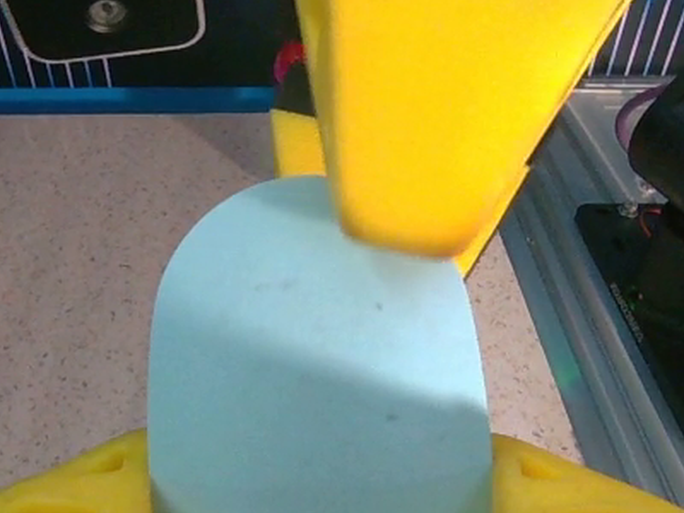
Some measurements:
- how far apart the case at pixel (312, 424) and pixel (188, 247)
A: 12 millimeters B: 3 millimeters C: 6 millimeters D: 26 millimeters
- D
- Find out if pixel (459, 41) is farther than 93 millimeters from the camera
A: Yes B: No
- B
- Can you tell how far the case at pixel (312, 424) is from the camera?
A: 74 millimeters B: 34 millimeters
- A
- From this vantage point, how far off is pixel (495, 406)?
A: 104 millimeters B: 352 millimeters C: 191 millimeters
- B
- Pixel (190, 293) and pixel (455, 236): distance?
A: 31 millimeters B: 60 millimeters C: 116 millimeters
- A
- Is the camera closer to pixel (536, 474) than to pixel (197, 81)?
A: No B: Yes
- B
